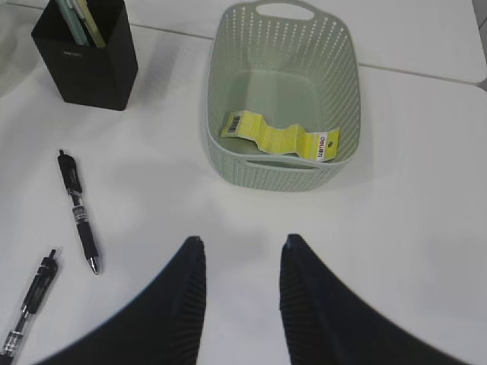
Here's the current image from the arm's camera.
distance from fingertips to the basket at column 281, row 98 (inches) = 15.1
the waste paper at column 281, row 137 lateral offset from jaws (inches) = right by 2.1
the waste paper at column 281, row 137 distance along gripper axis (inches) = 12.7
